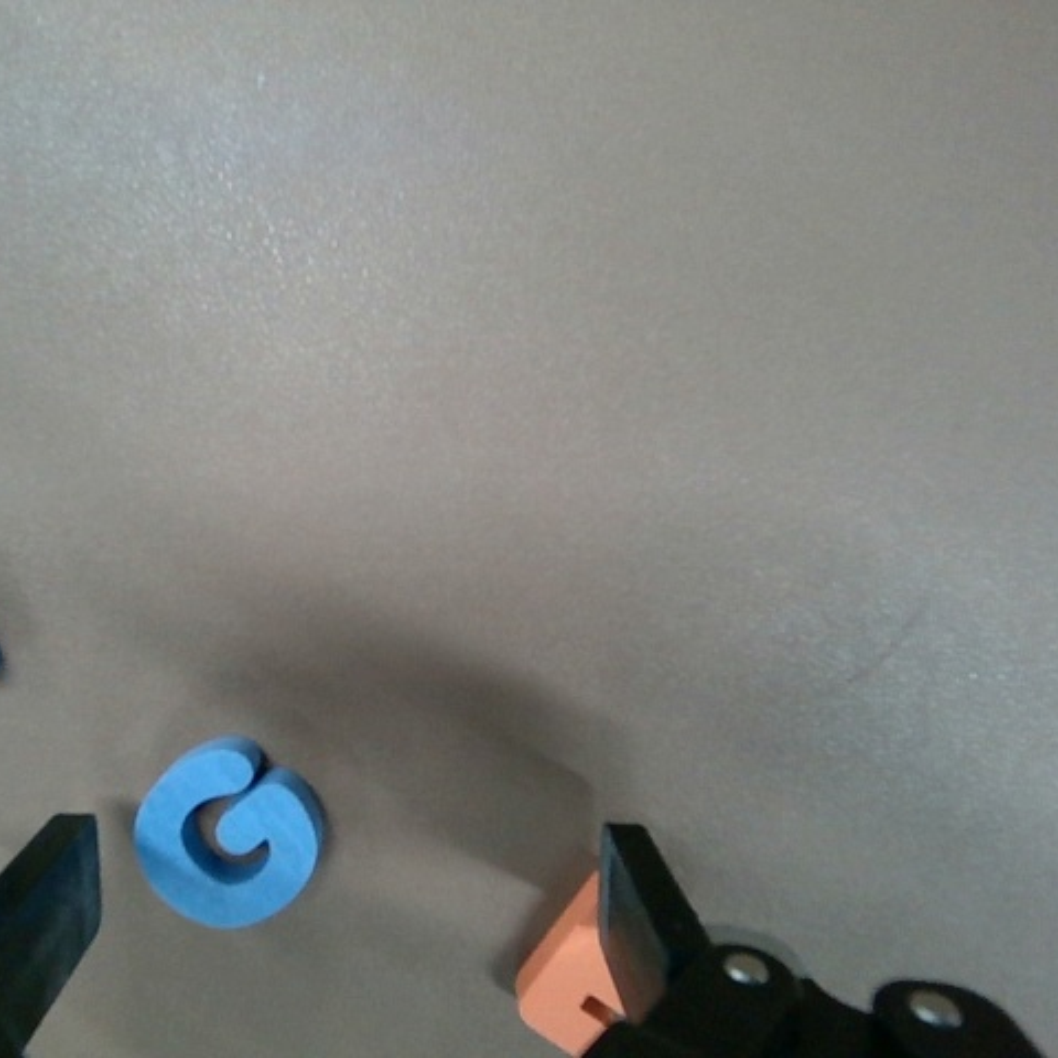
From this photo, how wide is the blue letter at (272, 821)?
1. 2.0 cm
2. 3.2 cm
3. 5.1 cm
Answer:
2
what depth is the blue letter at (272, 821) at
1. 10.3 cm
2. 14.9 cm
Answer:
2
